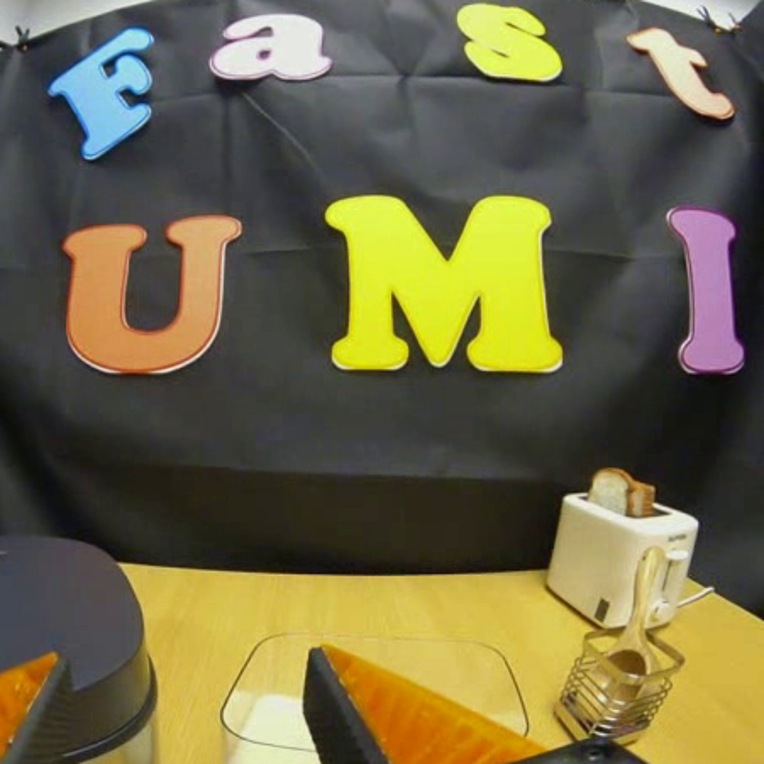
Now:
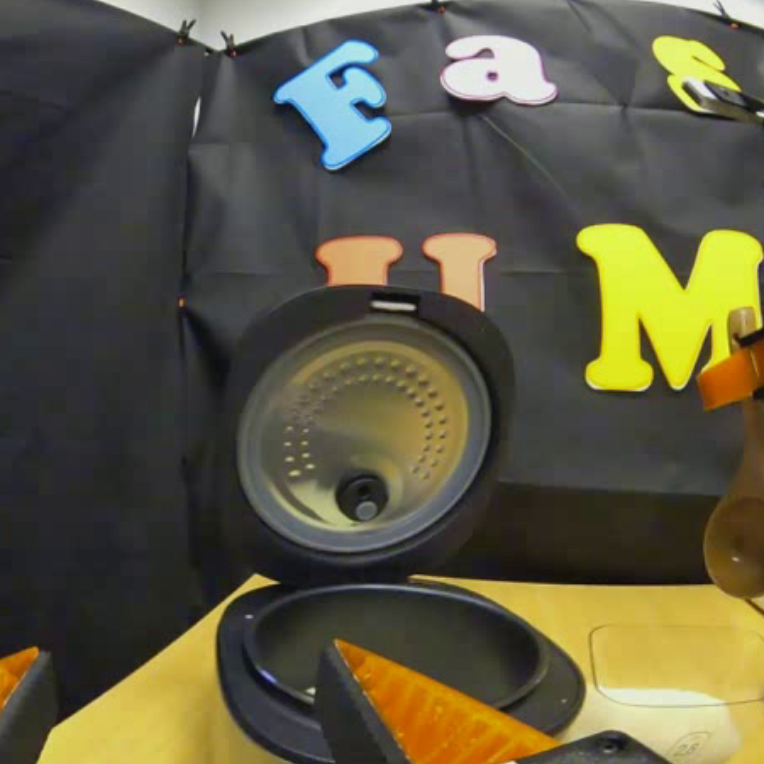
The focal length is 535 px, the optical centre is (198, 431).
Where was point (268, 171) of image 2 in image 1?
[31, 165]
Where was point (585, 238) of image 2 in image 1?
[334, 212]
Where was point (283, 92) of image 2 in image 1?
[57, 84]
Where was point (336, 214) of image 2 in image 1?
[86, 204]
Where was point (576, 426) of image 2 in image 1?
[324, 409]
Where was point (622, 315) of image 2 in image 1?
[373, 291]
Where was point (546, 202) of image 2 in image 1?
[298, 178]
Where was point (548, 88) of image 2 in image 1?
[321, 63]
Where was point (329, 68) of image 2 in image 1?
[104, 57]
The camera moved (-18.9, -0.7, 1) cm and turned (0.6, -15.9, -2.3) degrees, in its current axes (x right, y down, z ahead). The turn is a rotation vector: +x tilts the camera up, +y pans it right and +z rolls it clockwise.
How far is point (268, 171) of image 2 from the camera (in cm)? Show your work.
Match in image 1: (31, 165)
Lens distortion: too large to triangulate
Estimated depth ≈ 96.4 cm
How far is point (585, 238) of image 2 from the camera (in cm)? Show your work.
Match in image 1: (334, 212)
Lens distortion: too large to triangulate
Estimated depth ≈ 60.7 cm
